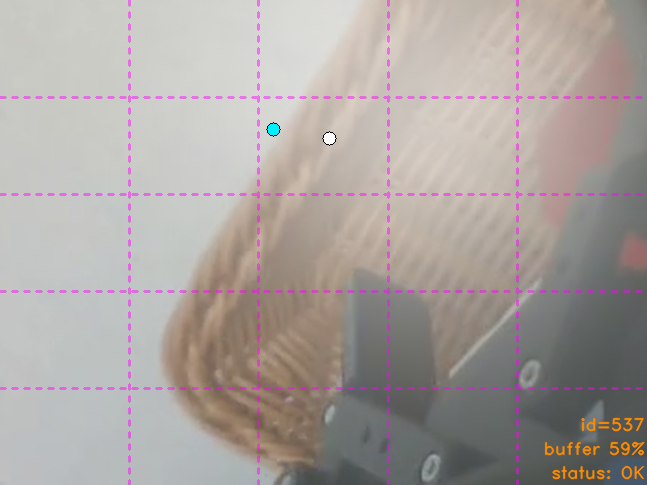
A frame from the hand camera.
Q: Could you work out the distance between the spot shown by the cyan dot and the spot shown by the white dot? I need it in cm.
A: 7.0 cm.
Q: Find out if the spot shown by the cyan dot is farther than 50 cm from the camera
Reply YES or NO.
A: NO.
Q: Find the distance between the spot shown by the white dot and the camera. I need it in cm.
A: 29.0 cm.
